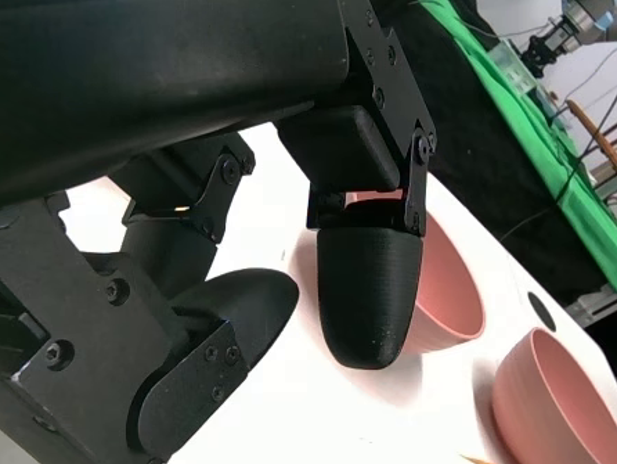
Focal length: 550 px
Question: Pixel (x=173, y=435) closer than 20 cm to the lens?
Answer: yes

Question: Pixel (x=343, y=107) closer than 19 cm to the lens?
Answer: yes

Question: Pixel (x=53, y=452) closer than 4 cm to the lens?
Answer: no

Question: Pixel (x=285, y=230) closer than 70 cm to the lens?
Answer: yes

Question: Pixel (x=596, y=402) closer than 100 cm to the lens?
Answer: yes

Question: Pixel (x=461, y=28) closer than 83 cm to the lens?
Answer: no

